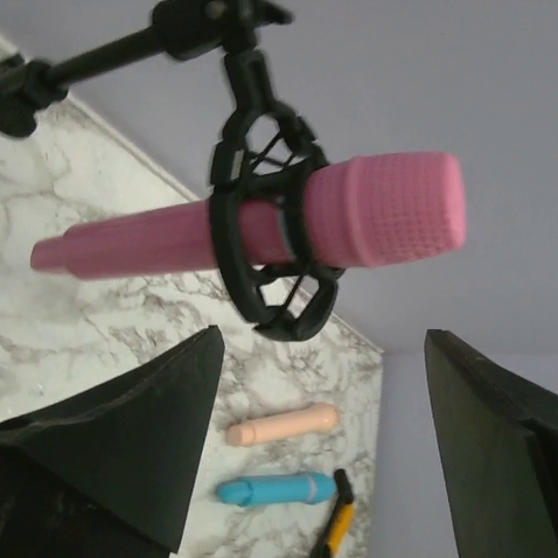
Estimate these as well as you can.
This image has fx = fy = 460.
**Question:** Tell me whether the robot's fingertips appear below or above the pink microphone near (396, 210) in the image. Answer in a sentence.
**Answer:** In the image, the robot's fingertips are below the pink microphone near (396, 210).

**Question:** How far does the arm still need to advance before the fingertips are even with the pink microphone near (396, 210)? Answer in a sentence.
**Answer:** The forward distance from the fingertips along the tool axis to the pink microphone near (396, 210) is 1.7 inches.

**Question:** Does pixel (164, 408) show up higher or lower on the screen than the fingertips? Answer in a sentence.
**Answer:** In the image, pixel (164, 408) appears lower than the fingertips.

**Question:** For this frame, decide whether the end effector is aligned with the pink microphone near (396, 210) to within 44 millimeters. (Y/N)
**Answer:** Y

